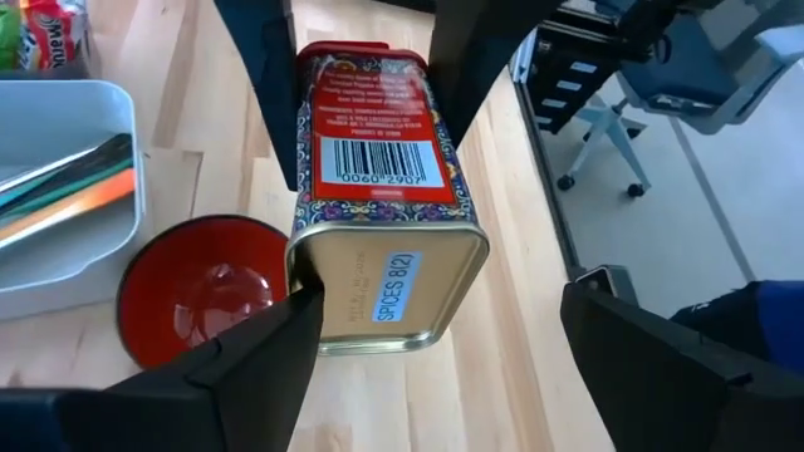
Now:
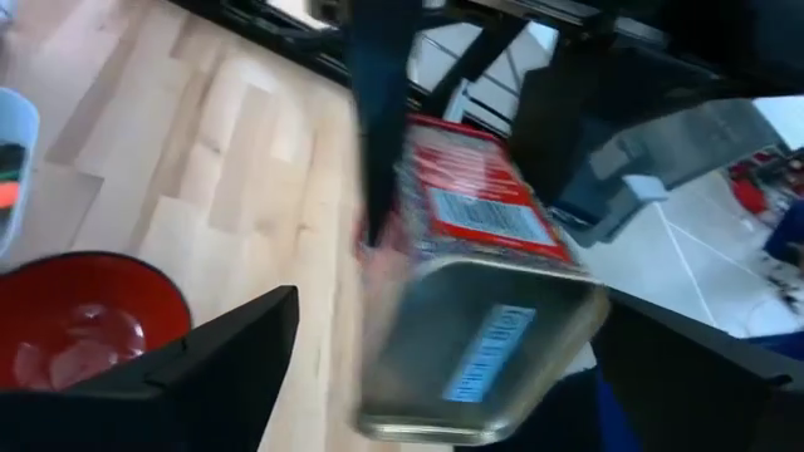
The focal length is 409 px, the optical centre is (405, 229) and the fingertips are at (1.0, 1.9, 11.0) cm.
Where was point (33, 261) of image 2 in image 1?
[160, 234]
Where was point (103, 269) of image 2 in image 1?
[220, 231]
